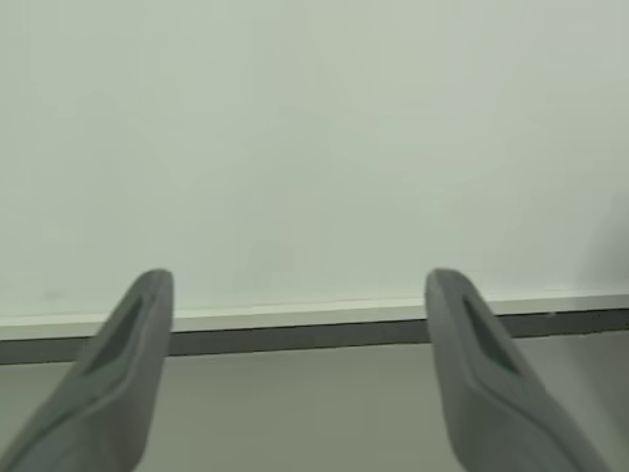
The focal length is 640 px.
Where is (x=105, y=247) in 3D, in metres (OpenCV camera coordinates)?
(-0.232, 0.013, 0.697)

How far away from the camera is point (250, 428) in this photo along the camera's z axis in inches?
27.82

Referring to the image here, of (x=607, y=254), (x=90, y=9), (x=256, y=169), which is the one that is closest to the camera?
(x=90, y=9)

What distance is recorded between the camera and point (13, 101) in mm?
607

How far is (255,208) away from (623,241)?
0.46 meters

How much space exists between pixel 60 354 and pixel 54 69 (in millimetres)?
344

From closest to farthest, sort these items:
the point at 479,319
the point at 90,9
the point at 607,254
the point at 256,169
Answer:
the point at 479,319
the point at 90,9
the point at 256,169
the point at 607,254

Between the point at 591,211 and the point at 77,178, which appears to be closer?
the point at 77,178

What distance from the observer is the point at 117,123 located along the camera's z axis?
632mm

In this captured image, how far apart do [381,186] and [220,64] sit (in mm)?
217

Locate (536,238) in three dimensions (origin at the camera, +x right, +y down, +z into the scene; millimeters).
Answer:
(269, 3, 767)

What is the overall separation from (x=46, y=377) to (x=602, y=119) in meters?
0.70

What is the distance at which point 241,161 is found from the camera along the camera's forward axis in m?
0.67

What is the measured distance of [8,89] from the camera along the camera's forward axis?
0.60m

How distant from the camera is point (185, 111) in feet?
2.08

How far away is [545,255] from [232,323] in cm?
39.3

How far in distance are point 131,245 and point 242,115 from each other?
194 millimetres

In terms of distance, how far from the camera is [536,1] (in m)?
0.63

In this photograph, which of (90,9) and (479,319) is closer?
(479,319)

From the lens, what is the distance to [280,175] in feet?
2.24

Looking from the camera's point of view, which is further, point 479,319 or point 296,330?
point 296,330

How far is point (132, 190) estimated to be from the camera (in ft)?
2.20

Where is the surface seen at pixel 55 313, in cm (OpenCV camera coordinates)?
(-30.3, 9.1, 72.9)
